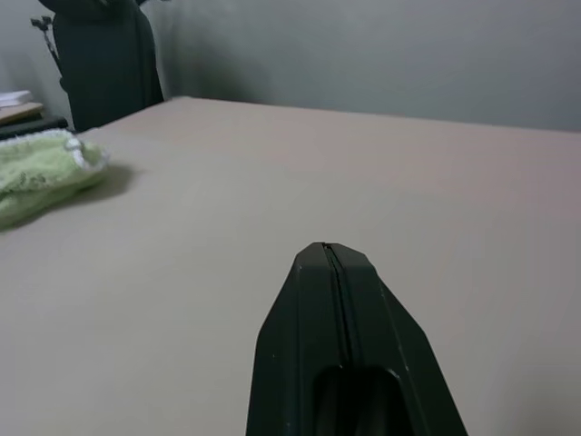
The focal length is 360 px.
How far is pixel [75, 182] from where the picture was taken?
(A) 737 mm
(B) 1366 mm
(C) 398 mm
C
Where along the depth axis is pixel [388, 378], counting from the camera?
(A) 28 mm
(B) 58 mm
B
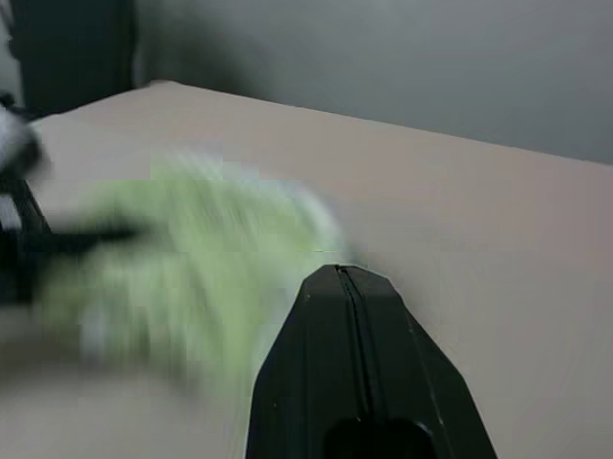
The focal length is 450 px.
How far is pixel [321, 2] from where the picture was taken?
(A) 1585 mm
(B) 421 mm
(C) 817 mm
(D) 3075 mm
C
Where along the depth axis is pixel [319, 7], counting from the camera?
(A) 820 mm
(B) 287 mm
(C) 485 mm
A
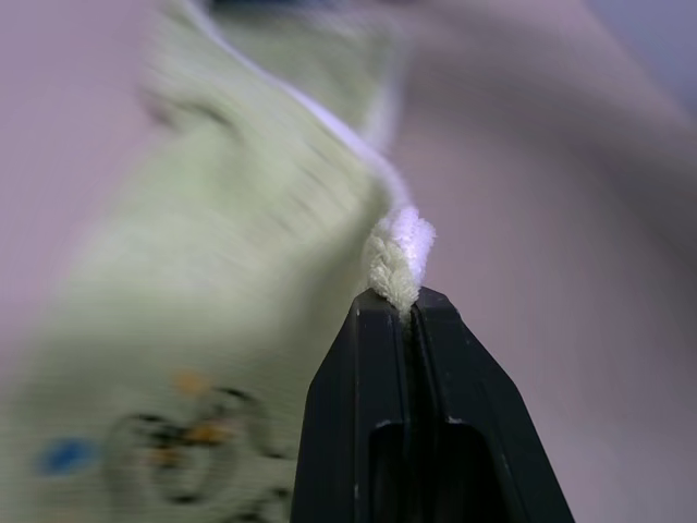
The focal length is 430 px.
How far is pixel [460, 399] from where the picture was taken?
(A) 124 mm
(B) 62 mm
B
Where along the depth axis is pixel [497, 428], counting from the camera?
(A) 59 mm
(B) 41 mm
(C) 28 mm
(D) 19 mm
A
